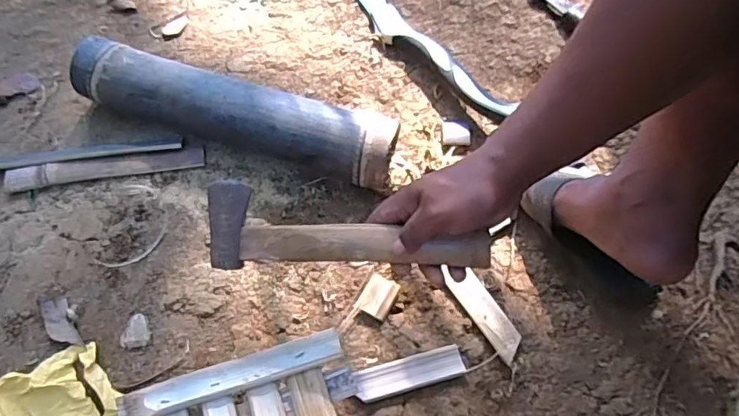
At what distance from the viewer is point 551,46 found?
859 mm

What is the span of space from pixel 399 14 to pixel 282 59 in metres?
0.218

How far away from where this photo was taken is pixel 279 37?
860 millimetres

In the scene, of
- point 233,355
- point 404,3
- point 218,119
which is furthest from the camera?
point 404,3

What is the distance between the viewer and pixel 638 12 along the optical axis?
1.220 ft

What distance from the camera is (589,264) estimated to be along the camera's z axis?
2.223 feet

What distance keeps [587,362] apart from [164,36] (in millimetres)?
790

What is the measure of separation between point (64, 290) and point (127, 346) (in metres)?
0.111

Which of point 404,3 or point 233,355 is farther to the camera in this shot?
point 404,3

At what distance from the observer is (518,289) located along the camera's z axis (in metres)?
0.660

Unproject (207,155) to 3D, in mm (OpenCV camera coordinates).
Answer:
(-237, -76, 717)

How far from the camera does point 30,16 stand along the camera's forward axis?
0.840 metres

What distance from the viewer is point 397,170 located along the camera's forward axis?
2.373 feet

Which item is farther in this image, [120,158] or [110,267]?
[120,158]

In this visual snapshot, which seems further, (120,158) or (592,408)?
(120,158)

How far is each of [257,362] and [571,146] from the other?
35.4cm

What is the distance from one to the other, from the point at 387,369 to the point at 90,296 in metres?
0.371

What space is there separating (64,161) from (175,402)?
39.0cm

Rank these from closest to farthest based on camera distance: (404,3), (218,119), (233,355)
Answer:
(233,355), (218,119), (404,3)

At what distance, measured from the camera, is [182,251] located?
2.097 feet

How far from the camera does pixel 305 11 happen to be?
34.99 inches

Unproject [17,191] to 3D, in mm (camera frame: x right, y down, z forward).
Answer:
(-489, -22, 654)

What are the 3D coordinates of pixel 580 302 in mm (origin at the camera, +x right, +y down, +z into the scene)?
(245, 111, 653)
